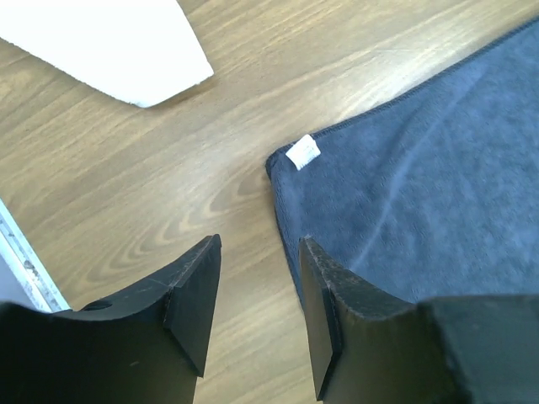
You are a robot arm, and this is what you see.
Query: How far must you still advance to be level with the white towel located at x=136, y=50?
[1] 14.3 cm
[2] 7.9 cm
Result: 1
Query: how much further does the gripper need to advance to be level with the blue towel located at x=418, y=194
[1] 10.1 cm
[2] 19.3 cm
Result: 1
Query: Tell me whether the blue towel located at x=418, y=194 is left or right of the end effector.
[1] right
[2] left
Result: 1
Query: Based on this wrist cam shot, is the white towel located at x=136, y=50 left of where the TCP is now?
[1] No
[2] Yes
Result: 2
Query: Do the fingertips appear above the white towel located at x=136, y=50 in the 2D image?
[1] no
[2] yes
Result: 1
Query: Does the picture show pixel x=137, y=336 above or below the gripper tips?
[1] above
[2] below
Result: 2
